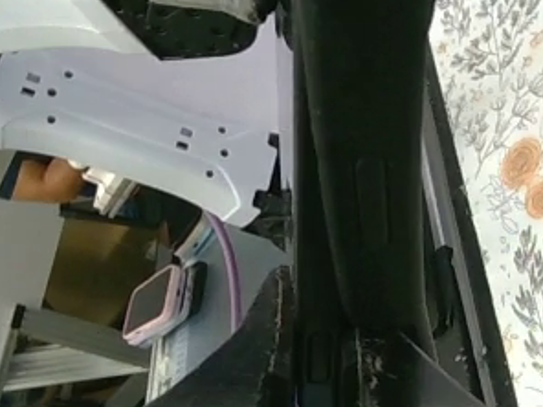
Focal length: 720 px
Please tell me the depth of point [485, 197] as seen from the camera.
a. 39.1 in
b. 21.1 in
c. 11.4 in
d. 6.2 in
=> b
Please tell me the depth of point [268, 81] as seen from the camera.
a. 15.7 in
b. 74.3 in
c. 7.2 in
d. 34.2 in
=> d
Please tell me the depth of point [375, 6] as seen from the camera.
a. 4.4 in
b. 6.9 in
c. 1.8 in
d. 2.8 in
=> d
